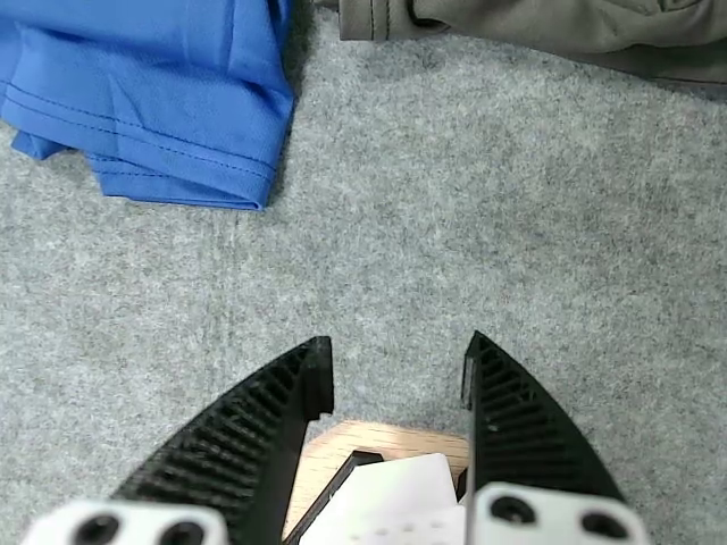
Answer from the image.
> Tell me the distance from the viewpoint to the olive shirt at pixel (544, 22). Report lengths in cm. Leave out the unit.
20.4
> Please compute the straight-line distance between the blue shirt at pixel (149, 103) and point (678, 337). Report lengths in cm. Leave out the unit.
24.2
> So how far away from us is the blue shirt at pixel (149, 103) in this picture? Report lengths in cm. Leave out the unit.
21.2
